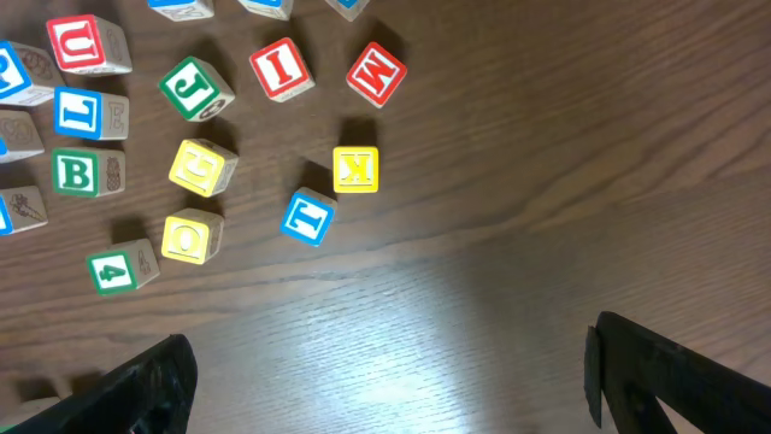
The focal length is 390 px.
* **the yellow cube @ <357, 160> left-right offset:** 0.018 meters left
* **axial distance tip to the yellow cube @ <357, 160>:** 0.182 meters
